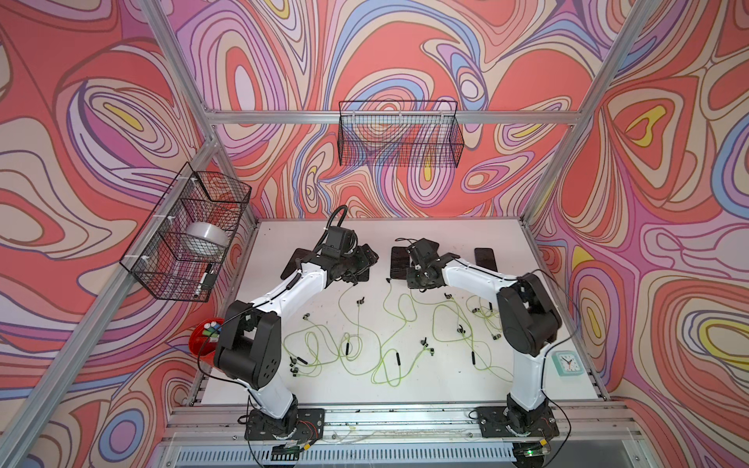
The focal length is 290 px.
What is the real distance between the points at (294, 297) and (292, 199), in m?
0.741
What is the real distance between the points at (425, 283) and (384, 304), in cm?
20.3
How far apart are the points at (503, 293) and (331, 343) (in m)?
0.566
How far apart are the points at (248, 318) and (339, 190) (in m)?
0.748
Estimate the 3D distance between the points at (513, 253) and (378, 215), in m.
0.570
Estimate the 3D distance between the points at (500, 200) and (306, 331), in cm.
93.1
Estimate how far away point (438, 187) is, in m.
1.159
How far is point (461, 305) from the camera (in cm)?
97.4
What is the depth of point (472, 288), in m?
0.637
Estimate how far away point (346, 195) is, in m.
1.175
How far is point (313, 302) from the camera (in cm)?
98.2
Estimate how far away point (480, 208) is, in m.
1.243
